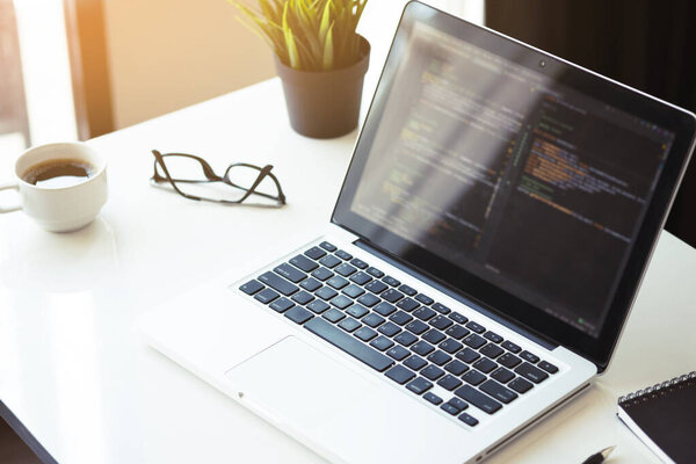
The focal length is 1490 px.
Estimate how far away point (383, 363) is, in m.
1.234
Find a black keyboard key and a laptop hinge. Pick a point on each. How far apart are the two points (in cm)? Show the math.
Black keyboard key: at (478, 399), depth ≈ 119.6 cm
Laptop hinge: at (457, 295), depth ≈ 131.4 cm
Gap across the image ≈ 7.9 cm
Depth gap = 131.4 - 119.6 = 11.8 cm
Straight-line distance = sqrt(gap across the image^2 + depth gap^2) = sqrt(7.9^2 + 11.8^2) = 14.2 cm
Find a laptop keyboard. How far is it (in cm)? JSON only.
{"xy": [399, 332], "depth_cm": 126.4}
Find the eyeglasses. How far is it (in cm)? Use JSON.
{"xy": [212, 183], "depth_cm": 151.4}
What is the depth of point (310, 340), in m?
1.264
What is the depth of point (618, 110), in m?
1.221
